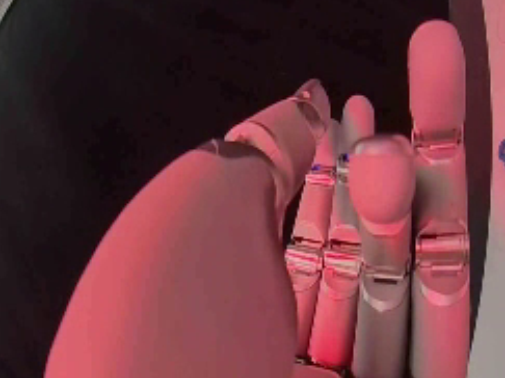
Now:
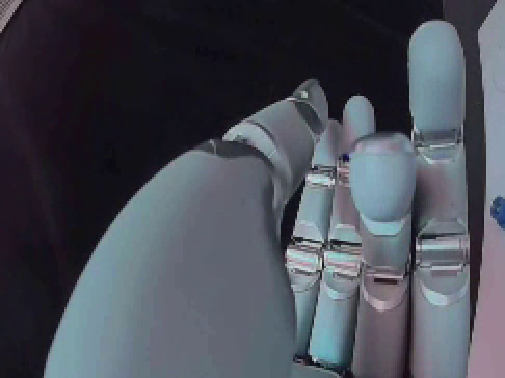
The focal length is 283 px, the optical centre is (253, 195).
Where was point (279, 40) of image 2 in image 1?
[283, 9]
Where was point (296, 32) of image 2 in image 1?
[299, 0]
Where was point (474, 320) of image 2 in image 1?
[486, 264]
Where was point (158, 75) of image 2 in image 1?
[163, 49]
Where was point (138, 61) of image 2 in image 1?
[142, 36]
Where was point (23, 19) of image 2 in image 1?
[24, 5]
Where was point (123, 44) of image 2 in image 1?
[127, 21]
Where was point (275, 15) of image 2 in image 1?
out of view
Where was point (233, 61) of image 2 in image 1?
[238, 31]
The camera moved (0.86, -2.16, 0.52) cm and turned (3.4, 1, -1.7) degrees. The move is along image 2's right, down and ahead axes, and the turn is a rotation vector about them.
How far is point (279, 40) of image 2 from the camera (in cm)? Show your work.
Match in image 1: (283, 9)
Lens distortion: too large to triangulate
Estimated depth ≈ 68.3 cm
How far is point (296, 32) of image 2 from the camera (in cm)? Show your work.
Match in image 1: (299, 0)
Lens distortion: too large to triangulate
Estimated depth ≈ 68.8 cm
